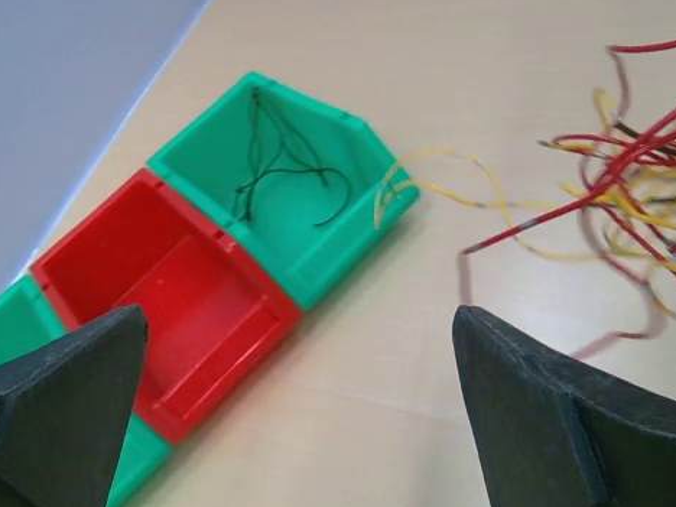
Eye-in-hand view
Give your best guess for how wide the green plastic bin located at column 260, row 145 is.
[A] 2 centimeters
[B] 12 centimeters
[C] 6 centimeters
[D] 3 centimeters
[B] 12 centimeters
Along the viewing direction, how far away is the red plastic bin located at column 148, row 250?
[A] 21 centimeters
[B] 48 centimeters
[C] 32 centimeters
[B] 48 centimeters
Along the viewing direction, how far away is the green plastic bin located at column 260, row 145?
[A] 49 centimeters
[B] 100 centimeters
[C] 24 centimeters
[A] 49 centimeters
